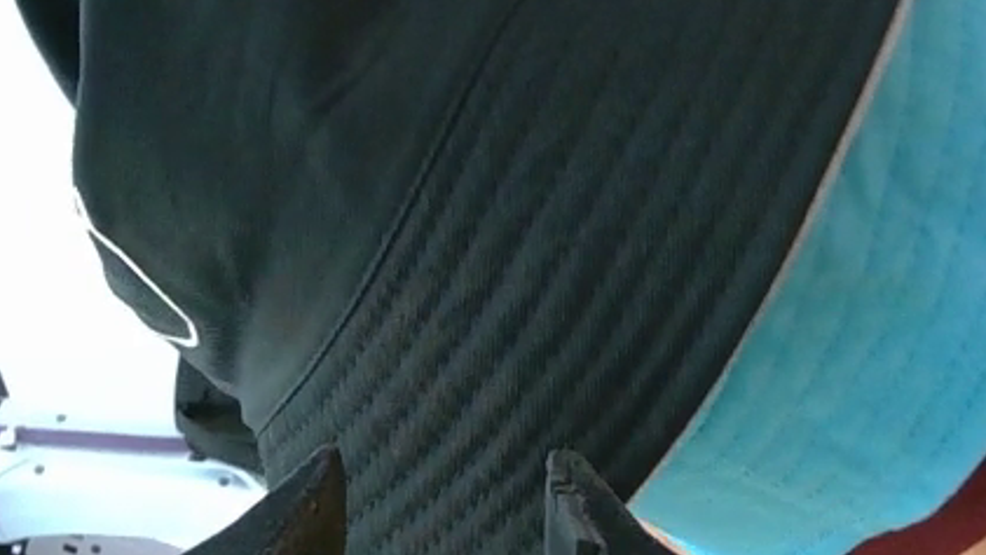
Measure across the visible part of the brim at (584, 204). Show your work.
True size: about 5.4 cm
Endpoints: (452, 126), (758, 308)
Size in pixels = sqrt((758 - 452)^2 + (308 - 126)^2) = 356 px
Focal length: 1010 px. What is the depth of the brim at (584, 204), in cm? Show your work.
Depth = focal length * true size / size in pixels = 1010 * 5.4 / 356 = 15.3 cm
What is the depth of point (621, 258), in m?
0.151
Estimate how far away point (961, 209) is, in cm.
17.0
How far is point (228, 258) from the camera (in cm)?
18.6
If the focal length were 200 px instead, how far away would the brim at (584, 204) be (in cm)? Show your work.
Depth = focal length * true size / size in pixels = 200 * 5.4 / 356 = 3.0 cm
